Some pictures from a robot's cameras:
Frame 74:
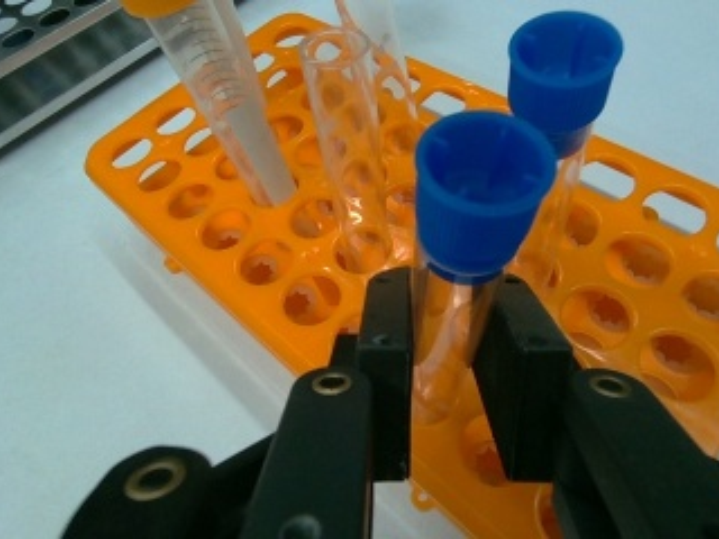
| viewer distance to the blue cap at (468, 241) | 5.0 centimetres. |
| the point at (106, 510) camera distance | 5.2 centimetres. |
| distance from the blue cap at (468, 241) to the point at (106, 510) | 4.7 centimetres. |
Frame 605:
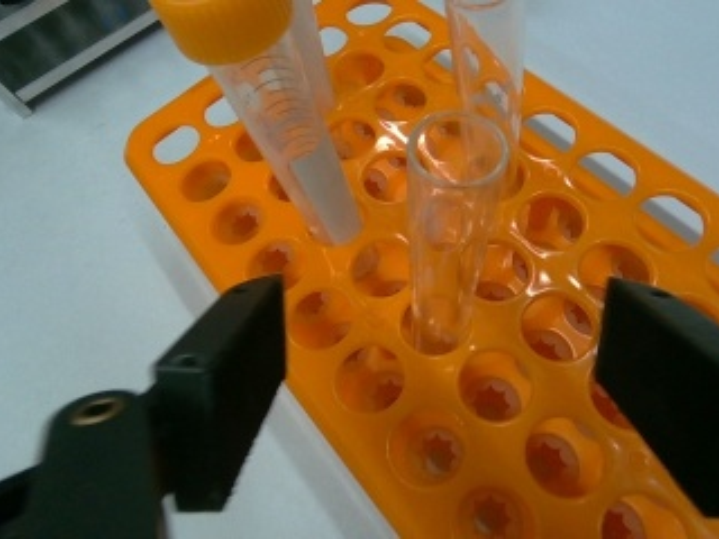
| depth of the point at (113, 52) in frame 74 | 31.9 centimetres. |
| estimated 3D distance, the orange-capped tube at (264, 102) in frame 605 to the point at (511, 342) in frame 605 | 8.2 centimetres. |
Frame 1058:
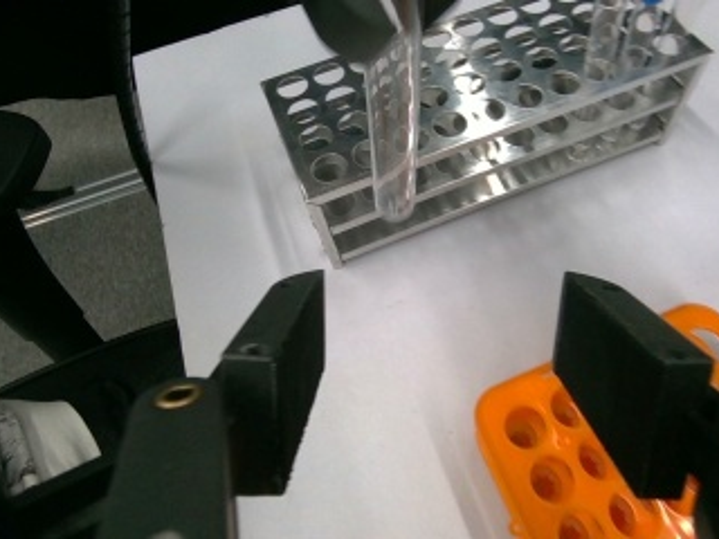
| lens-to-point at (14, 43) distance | 115.0 centimetres. |
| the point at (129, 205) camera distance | 128.2 centimetres. |
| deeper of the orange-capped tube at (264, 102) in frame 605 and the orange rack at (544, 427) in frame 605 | The orange rack. |
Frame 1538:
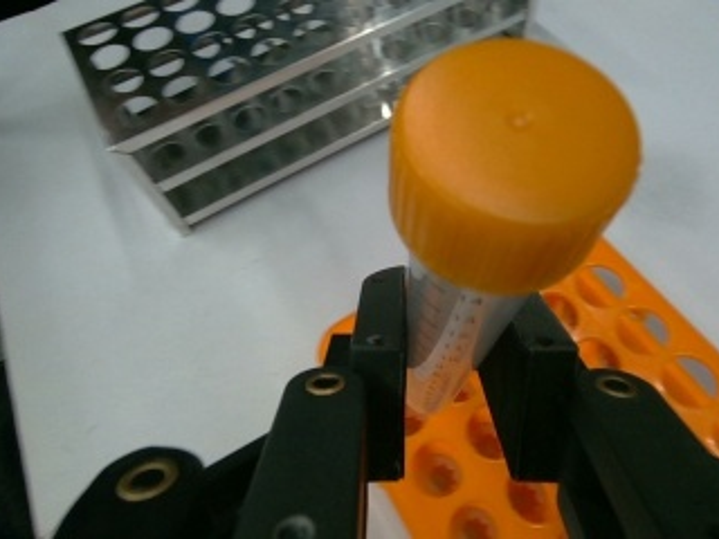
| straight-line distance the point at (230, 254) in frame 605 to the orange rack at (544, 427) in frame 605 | 10.1 centimetres. |
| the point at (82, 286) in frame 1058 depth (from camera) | 118.0 centimetres. |
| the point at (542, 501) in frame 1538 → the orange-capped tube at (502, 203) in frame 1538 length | 14.5 centimetres. |
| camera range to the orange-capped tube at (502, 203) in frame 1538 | 4.0 centimetres. |
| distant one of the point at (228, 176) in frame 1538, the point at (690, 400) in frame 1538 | The point at (228, 176) in frame 1538. |
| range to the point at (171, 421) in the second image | 6.5 centimetres. |
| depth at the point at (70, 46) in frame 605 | 26.9 centimetres. |
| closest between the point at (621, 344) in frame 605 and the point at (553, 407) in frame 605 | The point at (621, 344) in frame 605. |
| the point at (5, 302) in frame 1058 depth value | 48.0 centimetres. |
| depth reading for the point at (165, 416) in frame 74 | 19.0 centimetres. |
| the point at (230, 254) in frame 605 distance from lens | 15.1 centimetres. |
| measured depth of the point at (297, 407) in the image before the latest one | 8.5 centimetres. |
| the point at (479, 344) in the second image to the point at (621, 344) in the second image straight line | 4.5 centimetres. |
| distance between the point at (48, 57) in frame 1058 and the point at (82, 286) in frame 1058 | 54.2 centimetres. |
